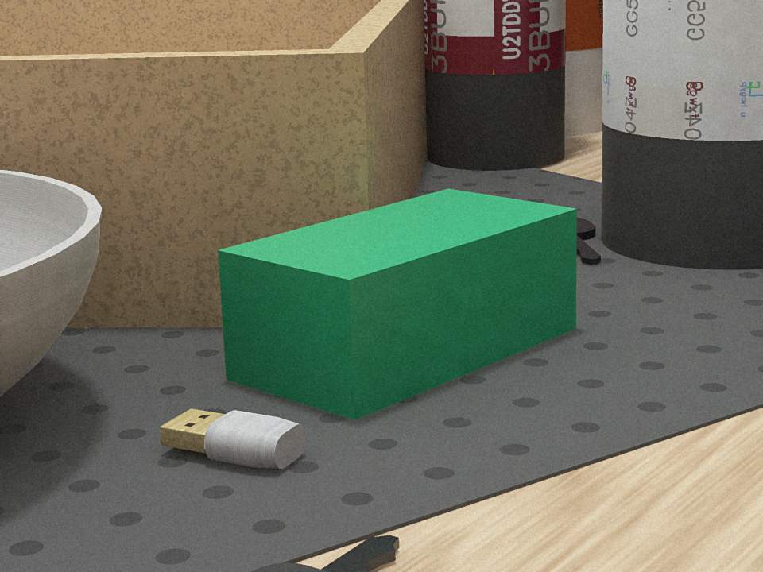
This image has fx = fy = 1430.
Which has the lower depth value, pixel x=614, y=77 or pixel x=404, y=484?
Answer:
Pixel x=404, y=484
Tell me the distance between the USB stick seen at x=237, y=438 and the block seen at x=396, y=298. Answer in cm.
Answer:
Roughly 5.4 centimetres
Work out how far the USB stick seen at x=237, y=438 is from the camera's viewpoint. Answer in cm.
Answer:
Roughly 29.8 centimetres
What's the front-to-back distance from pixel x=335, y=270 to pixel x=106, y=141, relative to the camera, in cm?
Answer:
Roughly 6.1 centimetres
